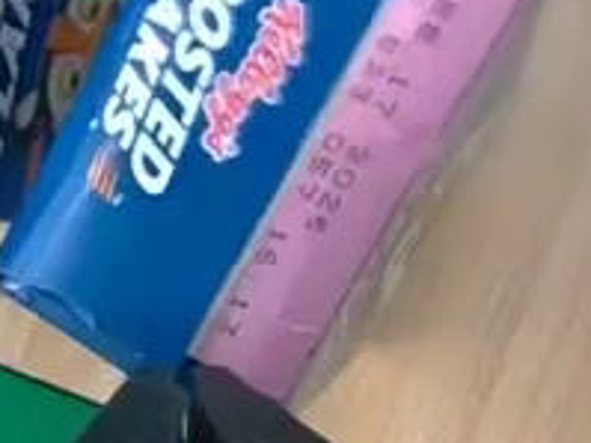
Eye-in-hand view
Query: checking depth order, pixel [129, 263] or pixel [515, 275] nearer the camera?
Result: pixel [129, 263]
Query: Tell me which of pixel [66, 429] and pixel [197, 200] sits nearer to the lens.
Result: pixel [197, 200]
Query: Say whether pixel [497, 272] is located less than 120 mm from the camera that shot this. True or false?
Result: False
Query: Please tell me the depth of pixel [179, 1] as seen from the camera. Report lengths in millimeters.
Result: 109
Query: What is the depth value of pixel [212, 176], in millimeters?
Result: 109
